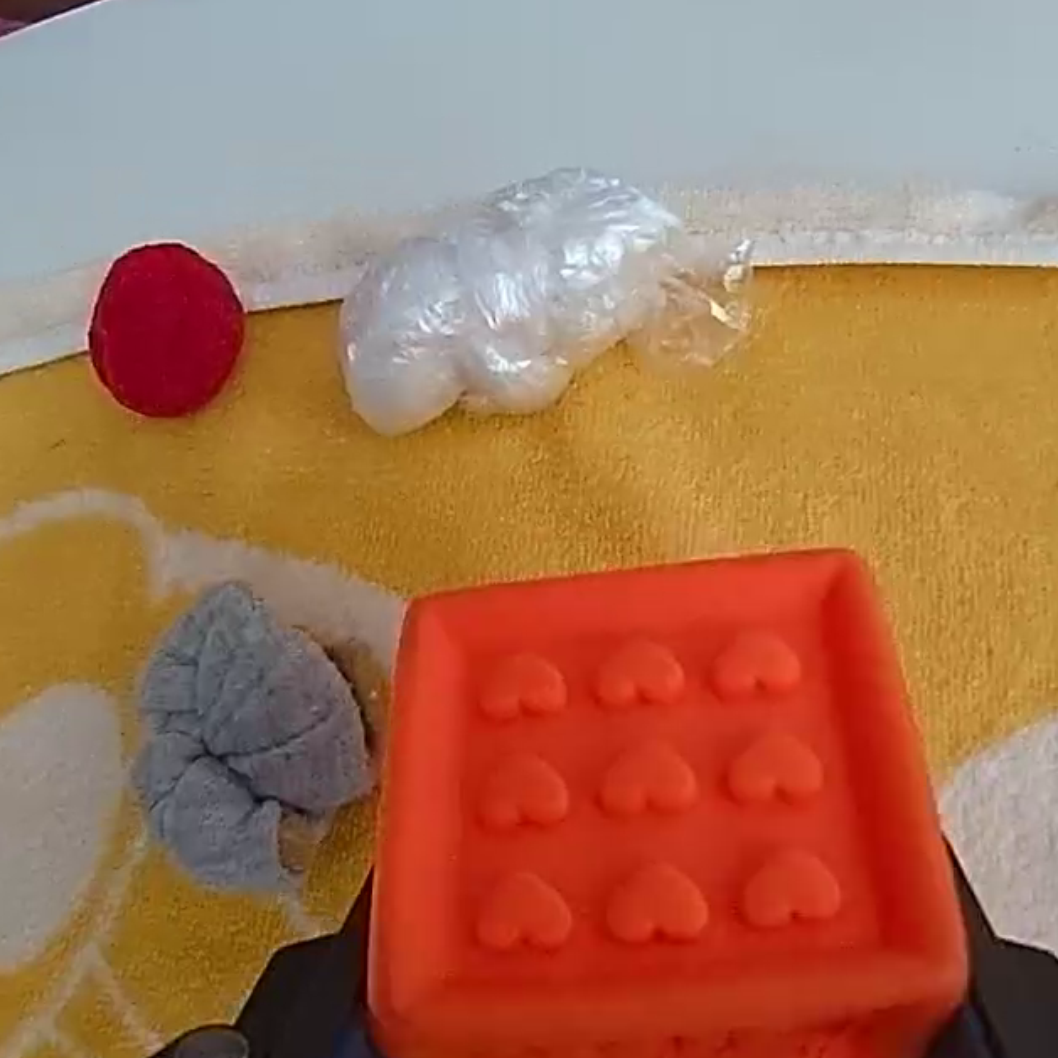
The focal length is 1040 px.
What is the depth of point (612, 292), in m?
0.215
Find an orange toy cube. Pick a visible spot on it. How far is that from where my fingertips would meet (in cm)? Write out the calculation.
Where the fingertips would meet: at (671, 875), depth ≈ 12.9 cm
Orange toy cube: at (661, 856), depth ≈ 9.3 cm
Forward = object depth − fingertip depth = 9.3 − 12.9 = -3.6 cm
Right of the fingertips ≈ -0.1 cm
Down from the fingertips ≈ -1.2 cm
Distance = √(forward² + right² + down²) = √((-3.6)² + (-0.1)² + (-1.2)²) = 3.8 cm
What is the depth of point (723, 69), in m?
0.266
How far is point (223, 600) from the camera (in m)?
0.178
